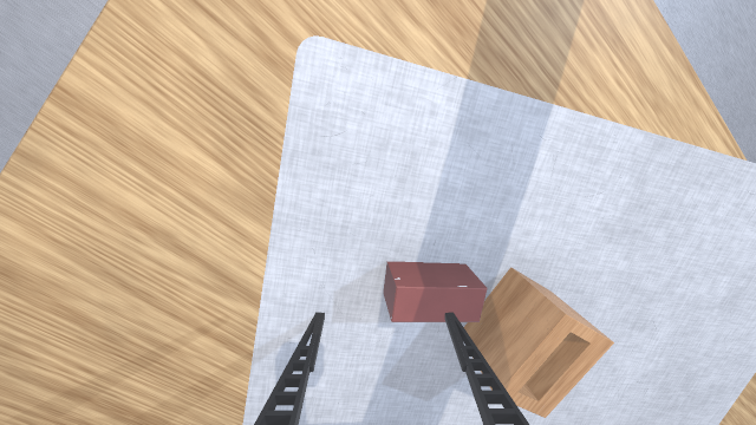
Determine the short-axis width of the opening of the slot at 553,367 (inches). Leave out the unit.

0.9

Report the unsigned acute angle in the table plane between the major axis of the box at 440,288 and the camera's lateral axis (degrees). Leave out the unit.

6

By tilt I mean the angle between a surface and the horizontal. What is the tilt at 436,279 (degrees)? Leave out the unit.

90

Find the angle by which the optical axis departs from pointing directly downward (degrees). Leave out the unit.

20

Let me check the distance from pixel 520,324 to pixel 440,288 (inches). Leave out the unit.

2.9

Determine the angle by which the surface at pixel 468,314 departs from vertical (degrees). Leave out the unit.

90

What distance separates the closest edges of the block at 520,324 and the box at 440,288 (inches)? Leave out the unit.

1.1

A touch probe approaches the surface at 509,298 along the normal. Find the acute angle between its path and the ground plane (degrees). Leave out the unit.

0

